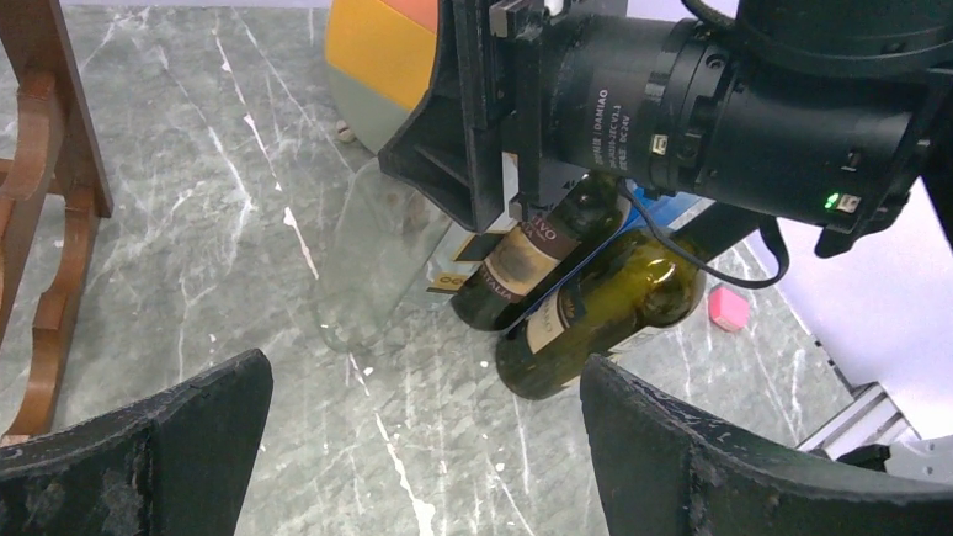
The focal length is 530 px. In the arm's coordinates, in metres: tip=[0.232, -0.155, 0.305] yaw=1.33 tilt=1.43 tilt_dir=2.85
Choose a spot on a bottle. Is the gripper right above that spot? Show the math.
Bottle: pixel (560, 237)
Spot straight below the gripper: (289, 512)
Offset right in the picture ≈ 0.142 m
Offset up in the picture ≈ 0.173 m
Picture right, in the arm's axes = (cos(yaw), sin(yaw)) = (cos(1.33), sin(1.33)) = (0.238, 0.971)
Picture up, in the arm's axes = (-sin(yaw), cos(yaw)) = (-0.971, 0.238)
Move = offset right × picture right + offset up × picture up = 0.142 × (0.238, 0.971) + 0.173 × (-0.971, 0.238) = (-0.134, 0.179) m
Goal = tip + move = (0.232, -0.155) + (-0.134, 0.179) = (0.098, 0.024) m
Distance to move = √((-0.134)² + 0.179²) = 0.224 m
Lined up (within 0.02 m)? 0.224 ≥ 0.02, so no
